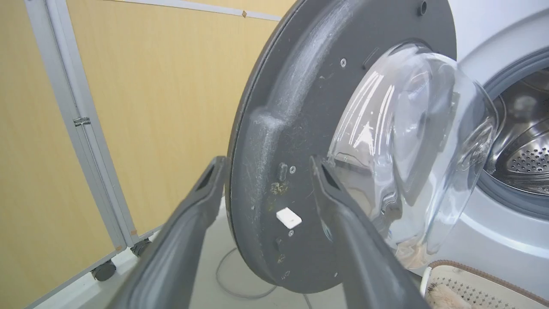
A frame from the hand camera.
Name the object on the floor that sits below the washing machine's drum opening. A light-coloured basket with holes
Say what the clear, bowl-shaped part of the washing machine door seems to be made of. Clear glass or plastic
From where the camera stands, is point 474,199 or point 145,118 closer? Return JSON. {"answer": "point 474,199"}
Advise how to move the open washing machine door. Swing it gently on its hinge
